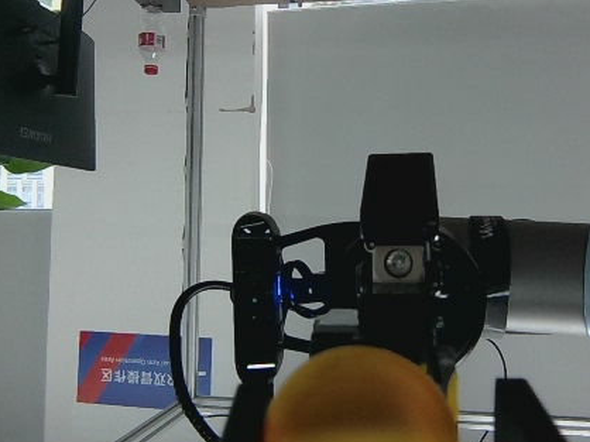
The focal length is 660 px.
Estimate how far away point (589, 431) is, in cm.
131.1
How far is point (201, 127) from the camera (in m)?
1.526
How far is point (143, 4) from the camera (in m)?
1.531
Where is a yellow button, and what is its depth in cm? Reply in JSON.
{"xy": [362, 428], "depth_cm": 13.3}
